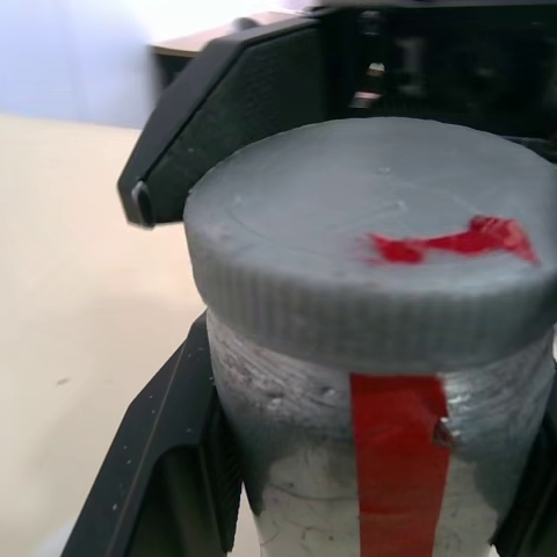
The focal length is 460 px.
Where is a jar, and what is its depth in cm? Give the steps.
Pixel: (388, 465)
Endpoints: (209, 337), (551, 337)
Span in pixels = 551 - 209 = 342 px
Actual span ~ 4.4 cm
Distance from the camera = focal length * actual span / span in pixels = 460 * 4.4 / 342 = 5.9 cm
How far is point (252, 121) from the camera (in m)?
0.07
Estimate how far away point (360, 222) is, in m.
0.06
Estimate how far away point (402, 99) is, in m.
0.11
